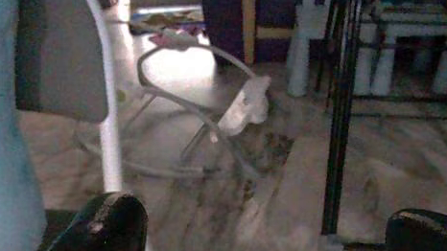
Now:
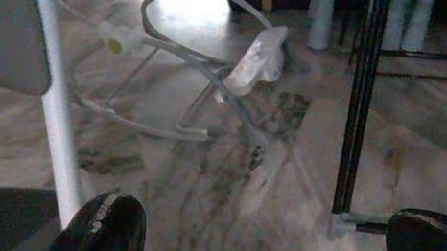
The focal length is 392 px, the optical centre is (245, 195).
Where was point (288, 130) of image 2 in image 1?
[275, 166]
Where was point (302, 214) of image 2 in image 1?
[293, 238]
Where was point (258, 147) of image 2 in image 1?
[249, 181]
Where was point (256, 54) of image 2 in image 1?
[244, 99]
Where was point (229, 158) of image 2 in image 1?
[224, 192]
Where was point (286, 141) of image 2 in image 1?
[274, 175]
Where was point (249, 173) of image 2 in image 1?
[243, 205]
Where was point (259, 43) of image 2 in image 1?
[246, 90]
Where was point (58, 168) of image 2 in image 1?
[108, 179]
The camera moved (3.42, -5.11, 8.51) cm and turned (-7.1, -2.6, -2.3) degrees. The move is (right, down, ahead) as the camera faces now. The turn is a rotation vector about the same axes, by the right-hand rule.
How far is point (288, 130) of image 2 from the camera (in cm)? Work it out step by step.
In image 1: (275, 166)
Lens distortion: small
With the camera's turn undone = (275, 166) rotated by (7.1, 2.6, 2.3) degrees = (296, 118)
Parallax in y = 118 - 130 = -12 px
Pixels from centre = 118 - 195 = -77 px
Depth = (focal length * move down - pixels from centre * move ahead) / parallax = (392 * (-5.11) - (-77) * 8.51) / (-12) = (-2003.12 - (-655.27)) / (-12) = -1347.85 / (-12) = 112.3 cm
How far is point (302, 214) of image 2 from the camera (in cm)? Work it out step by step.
In image 1: (293, 238)
Lens distortion: small
With the camera's turn undone = (293, 238) rotated by (7.1, 2.6, 2.3) degrees = (310, 192)
Parallax in y = 192 - 214 = -22 px
Pixels from centre = 192 - 195 = -3 px
Depth = (focal length * move down - pixels from centre * move ahead) / parallax = (392 * (-5.11) - (-3) * 8.51) / (-22) = (-2003.12 - (-25.53)) / (-22) = -1977.59 / (-22) = 89.9 cm
